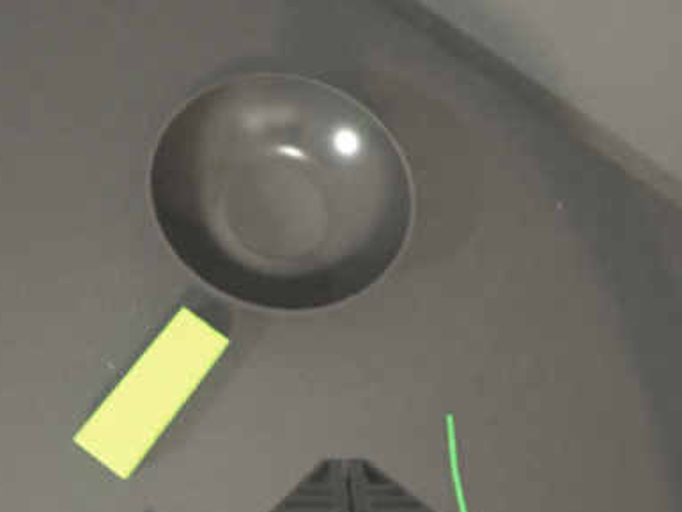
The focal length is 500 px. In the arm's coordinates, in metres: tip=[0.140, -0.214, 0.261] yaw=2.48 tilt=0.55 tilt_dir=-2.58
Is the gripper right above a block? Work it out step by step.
Block: at (153, 392)
Going straight down, the gripper lands at: (264, 461)
Offset right in the picture ~ -0.066 m
Offset up in the picture ~ 0.035 m
Picture right, in the arm's axes = (cos(yaw), sin(yaw)) = (cos(2.48), sin(2.48)) = (-0.789, 0.614)
Picture up, in the arm's axes = (-sin(yaw), cos(yaw)) = (-0.614, -0.789)
Move = offset right * picture right + offset up * picture up = -0.066 * (-0.789, 0.614) + 0.035 * (-0.614, -0.789) = (0.031, -0.068) m
Goal = tip + move = (0.140, -0.214) + (0.031, -0.068) = (0.171, -0.282) m
Distance to move = sqrt(0.031**2 + (-0.068)**2) = 0.075 m
Lined up (within 0.02 m)? 0.075 >= 0.02, so no
